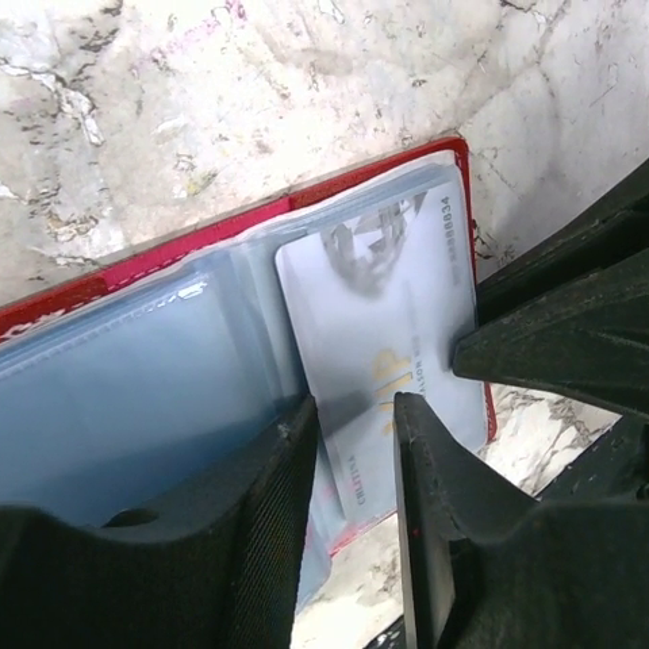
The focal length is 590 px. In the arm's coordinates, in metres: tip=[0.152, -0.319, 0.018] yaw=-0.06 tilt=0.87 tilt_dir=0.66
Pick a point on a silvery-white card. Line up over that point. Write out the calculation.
Silvery-white card: at (375, 276)
Spot straight below the gripper: (347, 401)
Offset right in the image ≈ 0.008 m
Offset up in the image ≈ 0.032 m
Image right, in the arm's axes = (cos(yaw), sin(yaw)) = (cos(-0.06), sin(-0.06)) = (0.998, -0.060)
Image up, in the arm's axes = (-sin(yaw), cos(yaw)) = (0.060, 0.998)
Move = offset right × image right + offset up × image up = 0.008 × (0.998, -0.060) + 0.032 × (0.060, 0.998) = (0.010, 0.031) m
Target = tip + move = (0.152, -0.319) + (0.010, 0.031) = (0.162, -0.288) m
Length of the move = √(0.010² + 0.031²) = 0.033 m
Lined up to begin with (within 0.02 m)? 0.033 ≥ 0.02, so no
